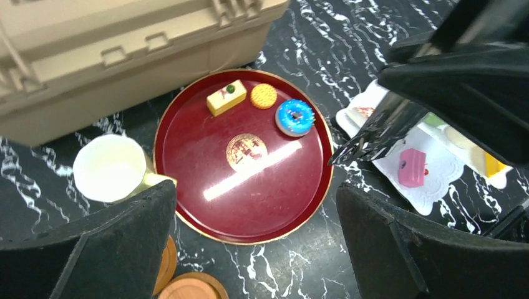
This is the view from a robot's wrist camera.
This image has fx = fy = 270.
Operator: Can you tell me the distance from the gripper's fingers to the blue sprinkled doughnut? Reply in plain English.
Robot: 13.6 in away.
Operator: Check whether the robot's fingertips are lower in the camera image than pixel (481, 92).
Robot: Yes.
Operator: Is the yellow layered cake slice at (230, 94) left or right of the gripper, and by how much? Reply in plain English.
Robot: 1.8 in left, roughly.
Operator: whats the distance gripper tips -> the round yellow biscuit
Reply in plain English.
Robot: The fingertips are 14.3 in from the round yellow biscuit.
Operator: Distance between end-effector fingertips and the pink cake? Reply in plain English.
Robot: Close to 17.4 in.
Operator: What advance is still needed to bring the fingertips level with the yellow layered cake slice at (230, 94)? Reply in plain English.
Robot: I'd say 11.2 in.
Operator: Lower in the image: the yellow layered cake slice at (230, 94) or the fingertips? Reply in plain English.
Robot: In the image, the fingertips appear lower than the yellow layered cake slice at (230, 94).
